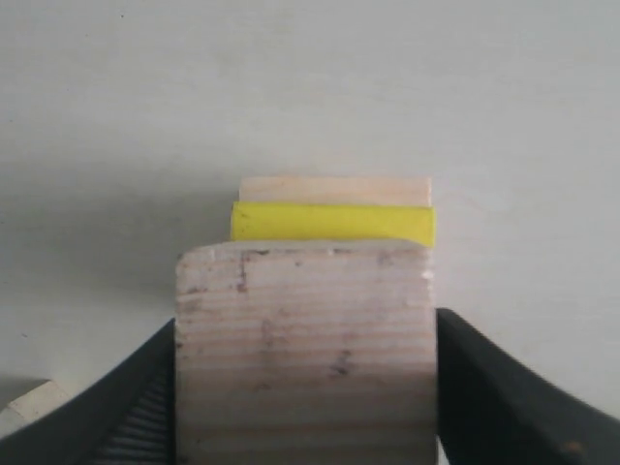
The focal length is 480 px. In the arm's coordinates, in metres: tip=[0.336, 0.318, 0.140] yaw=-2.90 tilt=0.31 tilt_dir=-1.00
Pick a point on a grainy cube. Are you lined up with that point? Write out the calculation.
Grainy cube: pixel (305, 350)
Where the gripper would land: (314, 347)
Gap right in the picture: about -0.001 m
Gap up in the picture: about 0.009 m
Picture right, in the arm's axes = (cos(yaw), sin(yaw)) = (cos(-2.90), sin(-2.90)) = (-0.971, -0.239)
Picture up, in the arm's axes = (-sin(yaw), cos(yaw)) = (0.239, -0.971)
Move = gap right * picture right + gap up * picture up = -0.001 * (-0.971, -0.239) + 0.009 * (0.239, -0.971) = (0.003, -0.008) m
Goal = tip + move = (0.336, 0.318) + (0.003, -0.008) = (0.339, 0.310) m
Length of the move = sqrt(0.003^2 + (-0.008)^2) = 0.009 m
Lined up (within 0.02 m)? 0.009 < 0.02, so yes
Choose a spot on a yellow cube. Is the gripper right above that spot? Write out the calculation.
Yellow cube: pixel (331, 221)
Where the gripper would land: (314, 347)
Gap right in the picture: about 0.002 m
Gap up in the picture: about 0.030 m
Picture right, in the arm's axes = (cos(yaw), sin(yaw)) = (cos(-2.90), sin(-2.90)) = (-0.971, -0.239)
Picture up, in the arm's axes = (-sin(yaw), cos(yaw)) = (0.239, -0.971)
Move = gap right * picture right + gap up * picture up = 0.002 * (-0.971, -0.239) + 0.030 * (0.239, -0.971) = (0.005, -0.030) m
Goal = tip + move = (0.336, 0.318) + (0.005, -0.030) = (0.341, 0.288) m
Length of the move = sqrt(0.005^2 + (-0.030)^2) = 0.030 m
Lined up (within 0.02 m)? 0.030 >= 0.02, so no
